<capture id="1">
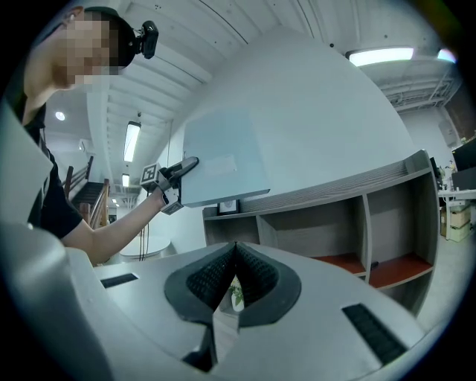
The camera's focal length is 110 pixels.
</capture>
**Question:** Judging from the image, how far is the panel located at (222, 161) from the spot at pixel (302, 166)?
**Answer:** 0.314m

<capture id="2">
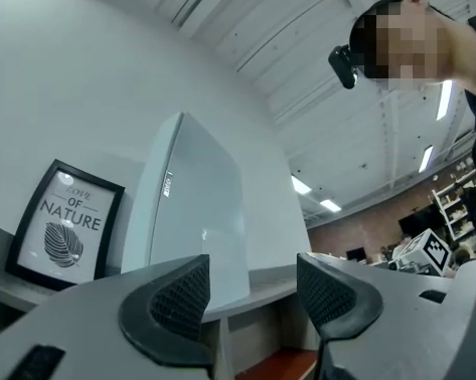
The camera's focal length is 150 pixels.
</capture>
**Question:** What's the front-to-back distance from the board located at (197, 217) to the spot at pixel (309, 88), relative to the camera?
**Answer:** 1.150m

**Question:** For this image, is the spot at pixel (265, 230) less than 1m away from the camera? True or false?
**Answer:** True

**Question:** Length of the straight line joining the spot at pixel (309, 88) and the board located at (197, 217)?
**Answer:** 1.842m

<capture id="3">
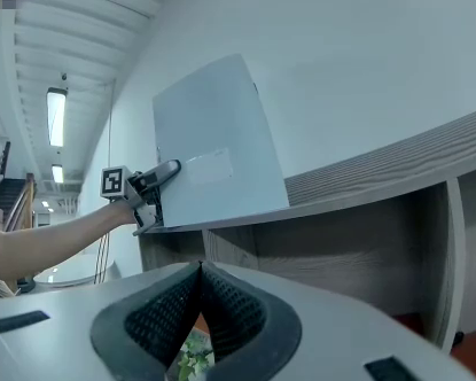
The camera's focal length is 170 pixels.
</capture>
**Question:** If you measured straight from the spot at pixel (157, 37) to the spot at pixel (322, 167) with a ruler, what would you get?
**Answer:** 1.169m

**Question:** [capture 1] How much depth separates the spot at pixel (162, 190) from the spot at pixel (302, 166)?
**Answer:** 0.119m

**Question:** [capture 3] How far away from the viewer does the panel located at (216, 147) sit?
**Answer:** 0.301m

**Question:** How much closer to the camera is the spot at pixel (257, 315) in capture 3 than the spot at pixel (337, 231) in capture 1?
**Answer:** 0.238m

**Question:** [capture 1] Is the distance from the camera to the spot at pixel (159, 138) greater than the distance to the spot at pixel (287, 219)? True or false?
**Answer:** True

